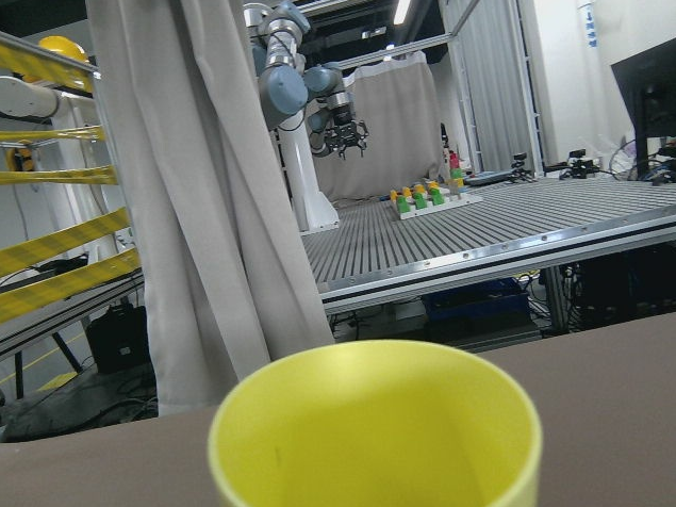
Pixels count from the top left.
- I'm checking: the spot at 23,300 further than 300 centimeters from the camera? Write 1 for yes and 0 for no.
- 0
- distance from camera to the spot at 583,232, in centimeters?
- 98.0 centimeters
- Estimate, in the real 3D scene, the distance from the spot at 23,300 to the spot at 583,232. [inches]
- 61.4 inches
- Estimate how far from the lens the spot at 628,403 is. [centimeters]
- 31.2 centimeters
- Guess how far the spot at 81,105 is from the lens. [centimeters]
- 214.2 centimeters
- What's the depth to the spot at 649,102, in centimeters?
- 175.2 centimeters
